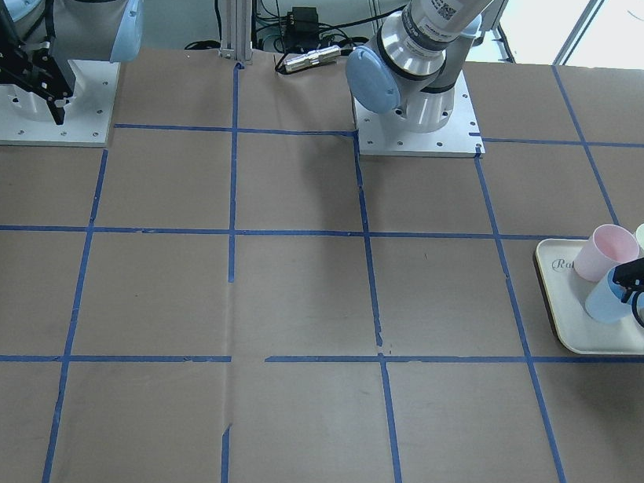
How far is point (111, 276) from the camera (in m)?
0.91
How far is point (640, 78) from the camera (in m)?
1.22
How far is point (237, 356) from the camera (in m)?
0.86
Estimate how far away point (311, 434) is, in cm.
80.1
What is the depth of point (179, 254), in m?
0.94
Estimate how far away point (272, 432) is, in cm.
79.9
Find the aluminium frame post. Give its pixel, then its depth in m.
(236, 5), 1.085 m
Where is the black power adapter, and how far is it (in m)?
(305, 20), 2.273 m
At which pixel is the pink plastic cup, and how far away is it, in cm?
(609, 245), 93.4 cm
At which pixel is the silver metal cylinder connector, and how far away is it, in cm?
(327, 55), 119.4 cm
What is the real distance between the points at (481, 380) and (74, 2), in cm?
88.7
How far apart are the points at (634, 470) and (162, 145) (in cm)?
95.2
